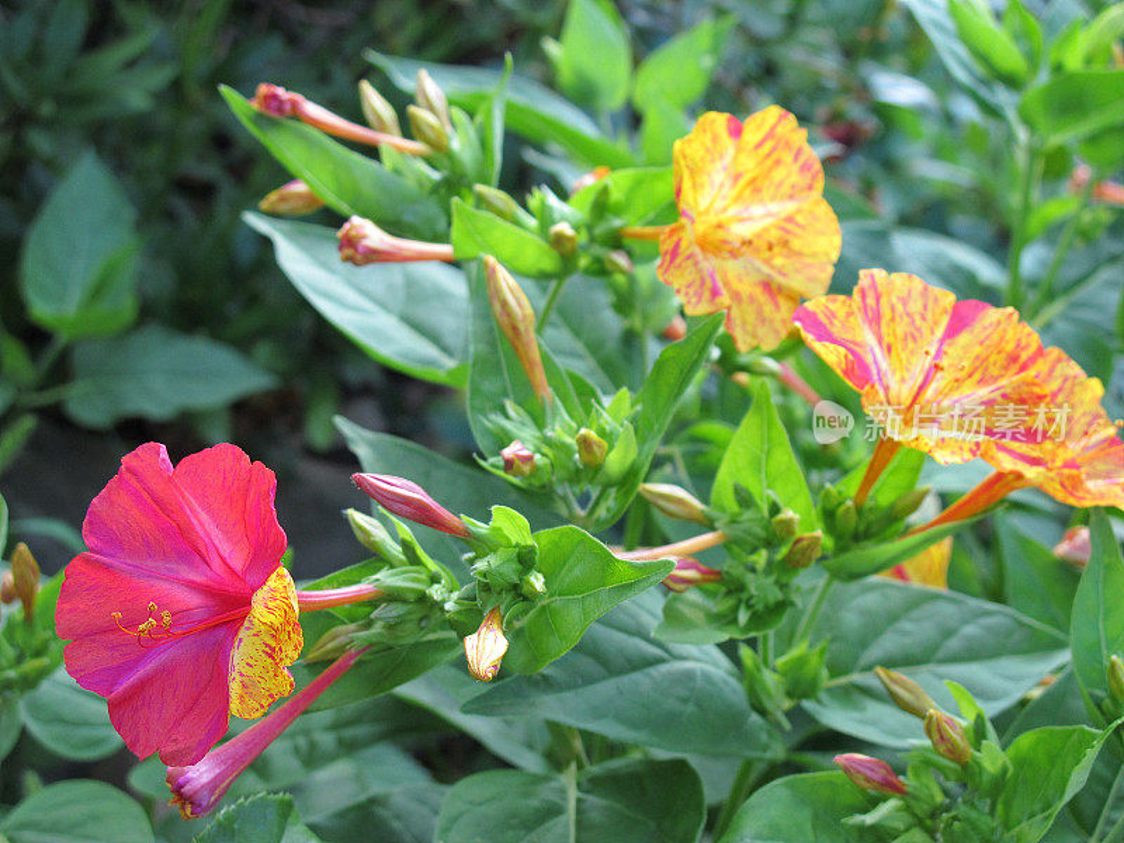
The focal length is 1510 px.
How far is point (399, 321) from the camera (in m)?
0.22
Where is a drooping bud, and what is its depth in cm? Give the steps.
Location: (516, 323)
Edge pixels: (489, 255), (548, 401)
Apparent size = √((548 − 489)² + (401 − 255)²) = 157 px
Real size ≈ 1.9 cm
Depth = focal length × real size / apparent size = 1510 × 1.9 / 157 = 18.3 cm
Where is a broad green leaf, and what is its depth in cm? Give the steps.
Location: (649, 687)
Edge pixels: (469, 701), (773, 729)
Apparent size = √((773 − 469)² + (729 − 701)²) = 305 px
Real size ≈ 3.6 cm
Depth = focal length × real size / apparent size = 1510 × 3.6 / 305 = 17.8 cm
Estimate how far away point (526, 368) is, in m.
0.18
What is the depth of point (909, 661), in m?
0.19
